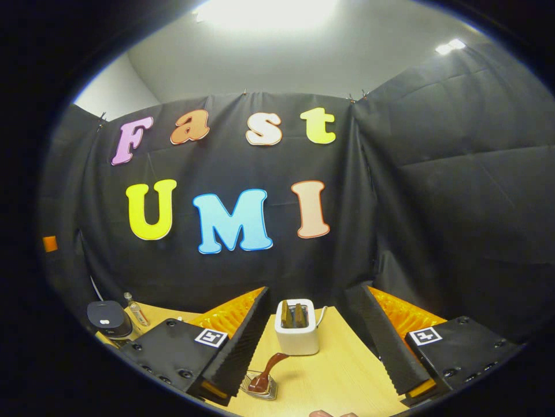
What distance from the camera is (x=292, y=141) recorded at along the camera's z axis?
928mm

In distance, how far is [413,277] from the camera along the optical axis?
606 millimetres

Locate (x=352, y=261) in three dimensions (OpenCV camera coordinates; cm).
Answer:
(39.7, 32.6, 89.6)

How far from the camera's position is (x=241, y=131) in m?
0.88

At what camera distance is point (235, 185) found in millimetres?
858

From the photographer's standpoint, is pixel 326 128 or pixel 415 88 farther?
pixel 326 128

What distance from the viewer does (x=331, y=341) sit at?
468 mm

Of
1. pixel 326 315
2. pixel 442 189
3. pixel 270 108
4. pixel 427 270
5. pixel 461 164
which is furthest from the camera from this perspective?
pixel 270 108

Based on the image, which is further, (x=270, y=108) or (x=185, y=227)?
(x=270, y=108)

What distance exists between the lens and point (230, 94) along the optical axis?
885 mm

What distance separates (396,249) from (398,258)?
0.168ft

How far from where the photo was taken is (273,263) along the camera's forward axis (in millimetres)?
858

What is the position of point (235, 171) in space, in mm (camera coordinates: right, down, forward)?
(-210, -198, 863)

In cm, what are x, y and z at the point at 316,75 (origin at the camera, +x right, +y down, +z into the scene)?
(21.0, -111.2, 99.2)

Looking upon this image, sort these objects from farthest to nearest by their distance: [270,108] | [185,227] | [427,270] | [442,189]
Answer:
[270,108], [185,227], [427,270], [442,189]

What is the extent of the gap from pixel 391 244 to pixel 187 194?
104.0 cm

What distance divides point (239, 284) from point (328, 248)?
50.1 centimetres

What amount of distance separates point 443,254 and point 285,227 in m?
0.71

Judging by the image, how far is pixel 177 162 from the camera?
32.17 inches

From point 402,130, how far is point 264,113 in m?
0.72

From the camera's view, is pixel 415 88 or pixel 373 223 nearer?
pixel 415 88

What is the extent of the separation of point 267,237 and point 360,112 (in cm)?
104.1

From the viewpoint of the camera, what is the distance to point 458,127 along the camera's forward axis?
0.34 m
